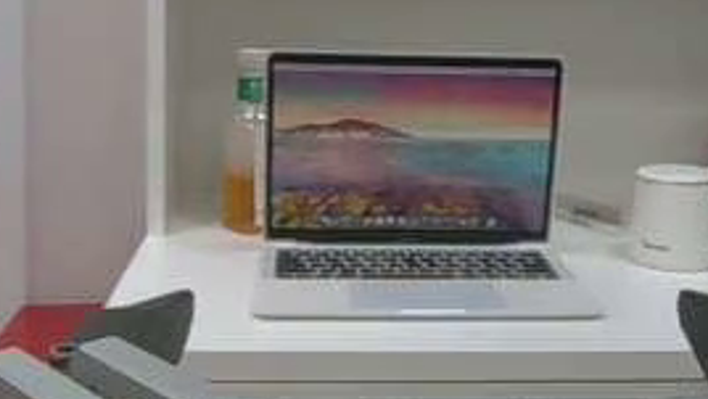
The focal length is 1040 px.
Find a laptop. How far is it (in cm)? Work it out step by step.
Pixel: (413, 165)
Opposite edges: (264, 184), (550, 189)
Size in pixels = √((550 − 264)² + (189 − 184)²) = 286 px
Actual size ≈ 29.6 cm
Distance = focal length × actual size / size in pixels = 1040 × 29.6 / 286 = 107.6 cm
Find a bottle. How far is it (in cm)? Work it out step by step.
Pixel: (249, 130)
Opposite edges: (240, 230), (252, 51)
Size in pixels = √((252 − 240)² + (230 − 51)²) = 179 px
Actual size ≈ 20.0 cm
Distance = focal length × actual size / size in pixels = 1040 × 20.0 / 179 = 116.2 cm
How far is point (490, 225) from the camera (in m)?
1.09
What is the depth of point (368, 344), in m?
0.83
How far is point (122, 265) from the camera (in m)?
1.39
